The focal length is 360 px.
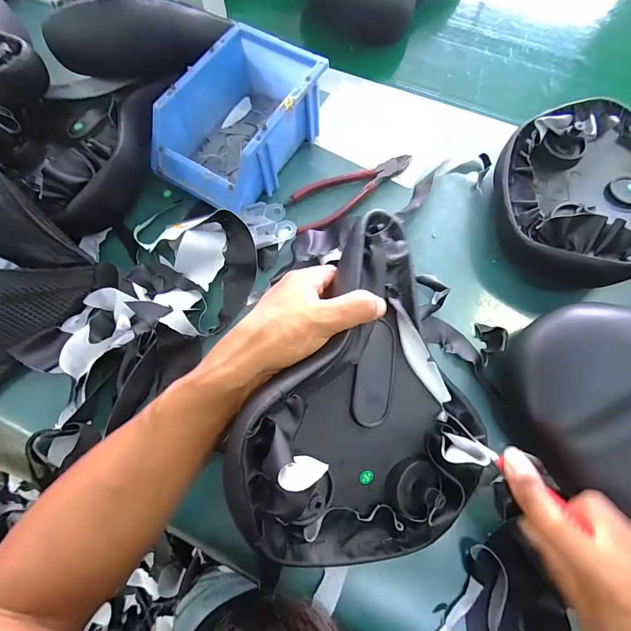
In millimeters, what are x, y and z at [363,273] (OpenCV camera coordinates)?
(35, -31, 261)

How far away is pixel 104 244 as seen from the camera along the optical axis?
0.386m

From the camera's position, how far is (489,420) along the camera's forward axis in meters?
0.321

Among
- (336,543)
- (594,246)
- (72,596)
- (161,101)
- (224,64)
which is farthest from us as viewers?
(224,64)

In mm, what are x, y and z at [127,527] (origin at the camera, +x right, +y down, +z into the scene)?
(-112, 127, 213)

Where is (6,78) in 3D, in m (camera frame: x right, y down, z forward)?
(-0.277, -0.212, 0.315)

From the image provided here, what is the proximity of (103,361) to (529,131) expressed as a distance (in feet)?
1.514

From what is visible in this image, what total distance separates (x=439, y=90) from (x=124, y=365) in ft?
1.606

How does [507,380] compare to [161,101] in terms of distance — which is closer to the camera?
[507,380]

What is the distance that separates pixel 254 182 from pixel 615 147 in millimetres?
362

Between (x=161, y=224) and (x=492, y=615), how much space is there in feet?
1.506

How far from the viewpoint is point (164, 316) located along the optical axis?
1.056ft

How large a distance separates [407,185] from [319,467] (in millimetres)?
324

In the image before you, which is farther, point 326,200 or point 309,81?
point 326,200

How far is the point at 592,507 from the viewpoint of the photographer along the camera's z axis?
0.221 metres

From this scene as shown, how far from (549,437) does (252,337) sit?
23.7 centimetres

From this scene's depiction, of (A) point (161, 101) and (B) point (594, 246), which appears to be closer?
(B) point (594, 246)

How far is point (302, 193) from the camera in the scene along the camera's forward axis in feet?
1.280

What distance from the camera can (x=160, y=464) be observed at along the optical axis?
0.716 ft

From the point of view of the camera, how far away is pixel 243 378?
0.717 feet

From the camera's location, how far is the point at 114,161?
330mm

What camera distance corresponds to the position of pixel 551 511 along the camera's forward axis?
0.199 metres

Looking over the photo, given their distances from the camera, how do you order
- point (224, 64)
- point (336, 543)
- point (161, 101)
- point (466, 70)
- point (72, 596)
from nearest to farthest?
point (72, 596), point (336, 543), point (161, 101), point (224, 64), point (466, 70)
